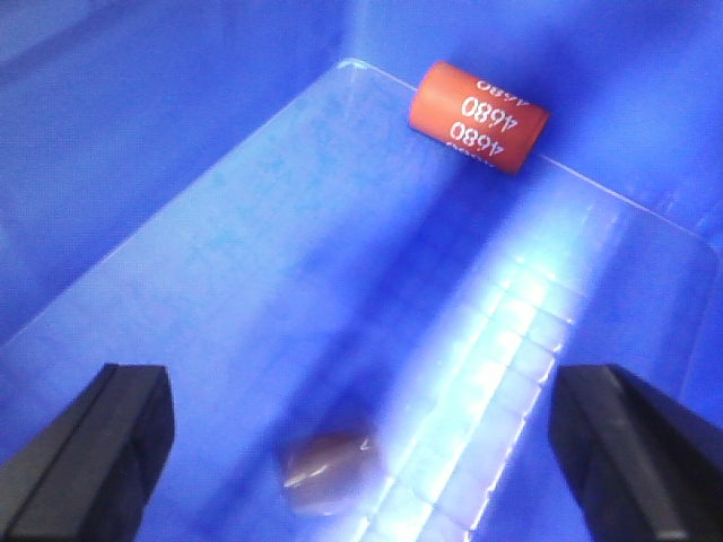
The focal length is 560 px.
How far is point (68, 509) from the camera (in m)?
0.07
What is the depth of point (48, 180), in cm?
23.8
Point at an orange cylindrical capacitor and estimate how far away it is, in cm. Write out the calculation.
Pixel: (479, 116)
Opposite edges: (418, 90), (533, 144)
Span in pixels = sqrt((533 - 418)**2 + (144 - 90)**2) = 127 px
Real span ~ 7.5 cm
Depth = focal length * real span / span in pixels = 560 * 7.5 / 127 = 33.1 cm
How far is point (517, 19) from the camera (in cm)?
34.3
